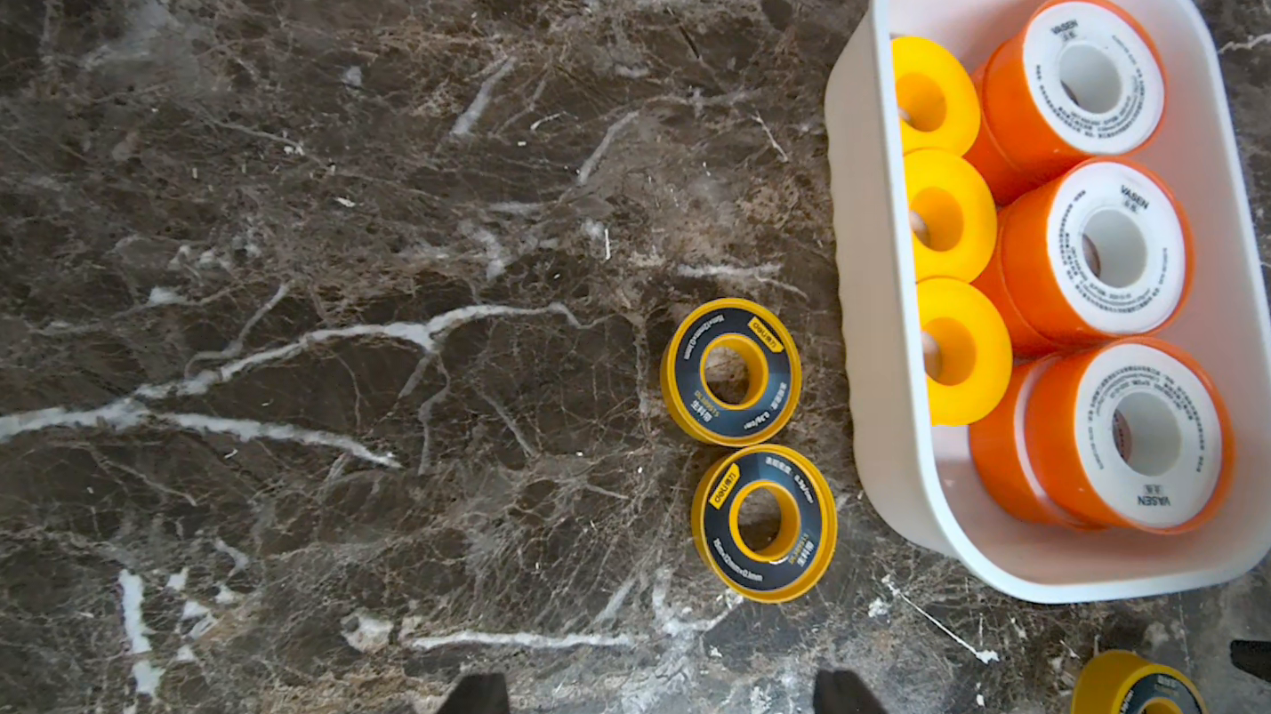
1. Would a gripper starting at the right edge of the image have less or more risk of hitting the orange white-faced tape spool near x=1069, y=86 than one at the left edge?
more
2. With columns numbered from the left edge, is the column shift that would bring the orange white-faced tape spool to the centre positive or negative?
negative
